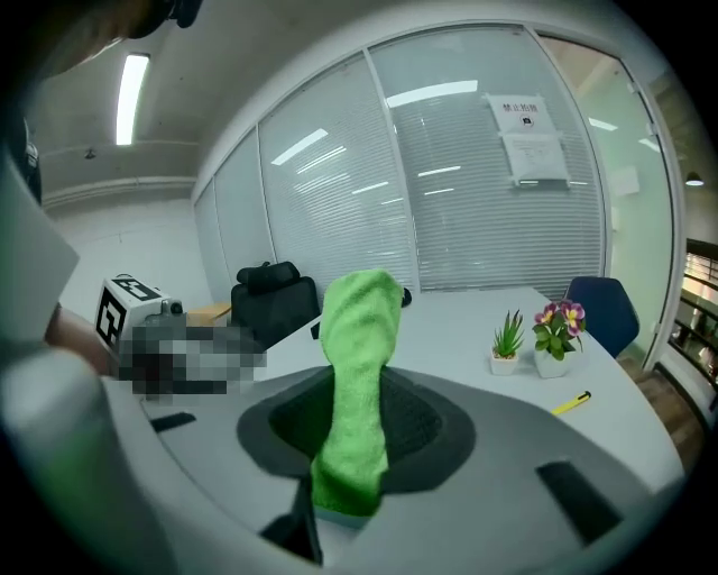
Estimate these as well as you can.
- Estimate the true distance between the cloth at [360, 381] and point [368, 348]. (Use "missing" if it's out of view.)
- That's roughly 2.0 cm.
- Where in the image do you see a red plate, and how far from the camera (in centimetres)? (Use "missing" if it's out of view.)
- missing
